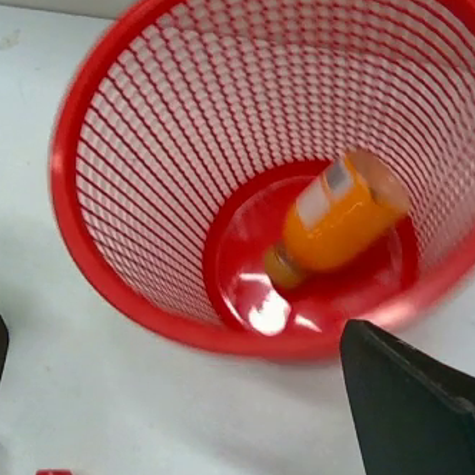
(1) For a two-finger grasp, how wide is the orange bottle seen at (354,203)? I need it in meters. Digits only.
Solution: 0.055
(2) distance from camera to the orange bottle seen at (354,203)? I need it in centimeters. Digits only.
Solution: 34.9
